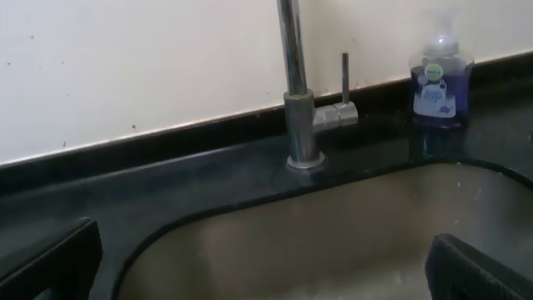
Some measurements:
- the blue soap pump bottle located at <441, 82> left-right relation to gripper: Right
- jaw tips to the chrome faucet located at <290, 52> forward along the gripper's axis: 10 inches
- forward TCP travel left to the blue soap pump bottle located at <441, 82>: 11 inches
